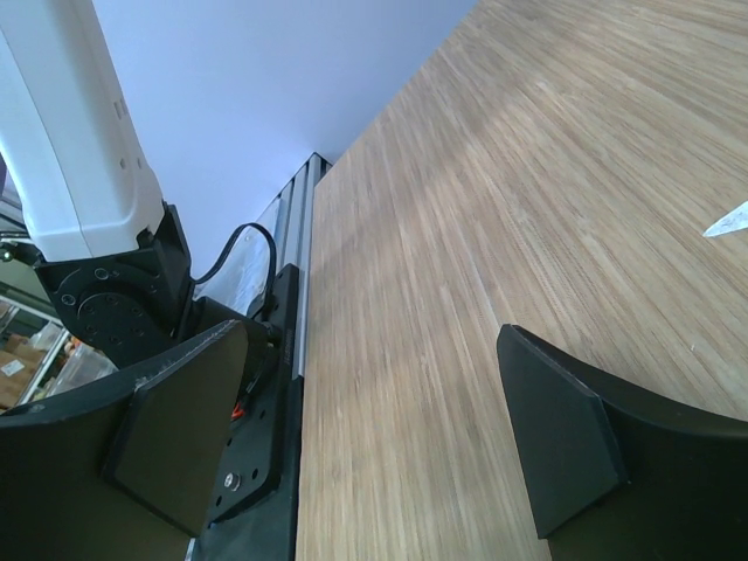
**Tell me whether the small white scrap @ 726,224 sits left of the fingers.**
no

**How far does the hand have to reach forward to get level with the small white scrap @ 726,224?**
17 mm

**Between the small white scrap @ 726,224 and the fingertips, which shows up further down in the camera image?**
the fingertips

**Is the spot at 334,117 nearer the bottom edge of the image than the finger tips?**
no

